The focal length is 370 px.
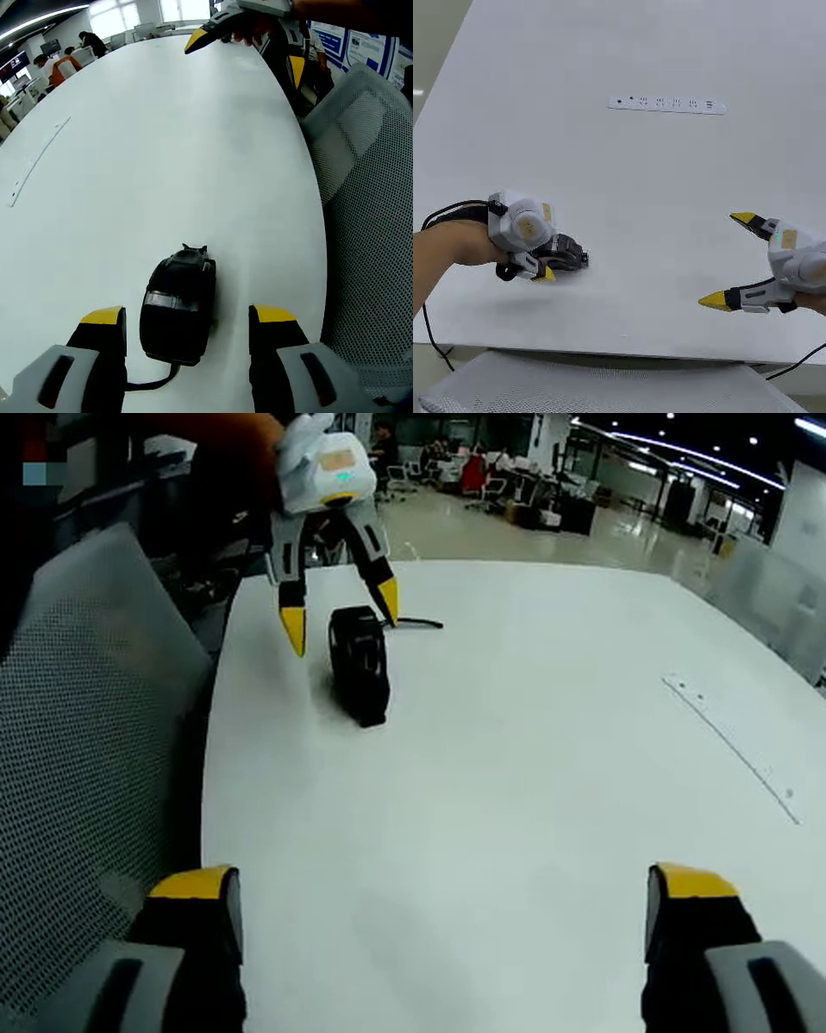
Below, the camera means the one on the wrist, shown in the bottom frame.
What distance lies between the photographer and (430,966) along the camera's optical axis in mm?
195

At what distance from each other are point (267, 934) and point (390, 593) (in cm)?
30.3

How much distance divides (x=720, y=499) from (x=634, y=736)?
21.809 feet

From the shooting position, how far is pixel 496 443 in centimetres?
480.6

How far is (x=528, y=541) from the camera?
11.387ft

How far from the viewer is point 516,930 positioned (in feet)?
0.703

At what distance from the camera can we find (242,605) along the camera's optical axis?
50.5cm

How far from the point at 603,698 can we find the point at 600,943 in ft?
0.959

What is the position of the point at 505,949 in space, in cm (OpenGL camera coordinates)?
(5.6, -14.7, -20.4)

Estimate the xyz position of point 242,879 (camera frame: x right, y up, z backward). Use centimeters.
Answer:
(-12.0, -10.9, -22.5)

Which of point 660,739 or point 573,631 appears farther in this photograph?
point 573,631

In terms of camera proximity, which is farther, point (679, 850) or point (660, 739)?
point (660, 739)

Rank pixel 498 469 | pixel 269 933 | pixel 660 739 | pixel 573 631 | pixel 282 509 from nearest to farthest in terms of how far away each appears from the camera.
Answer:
pixel 269 933, pixel 282 509, pixel 660 739, pixel 573 631, pixel 498 469

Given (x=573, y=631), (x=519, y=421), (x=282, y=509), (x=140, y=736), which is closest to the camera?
(x=140, y=736)

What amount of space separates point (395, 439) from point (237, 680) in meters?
5.571

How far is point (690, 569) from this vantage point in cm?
357.1

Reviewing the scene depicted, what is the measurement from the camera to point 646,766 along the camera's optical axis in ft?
1.070

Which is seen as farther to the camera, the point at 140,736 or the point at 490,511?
the point at 490,511

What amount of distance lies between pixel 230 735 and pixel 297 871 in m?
0.153

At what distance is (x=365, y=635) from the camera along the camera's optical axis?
315 mm

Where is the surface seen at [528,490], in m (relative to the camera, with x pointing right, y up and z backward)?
(1.417, 2.934, -3.881)

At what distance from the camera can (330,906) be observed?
0.723 ft

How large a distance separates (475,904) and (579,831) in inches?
4.30
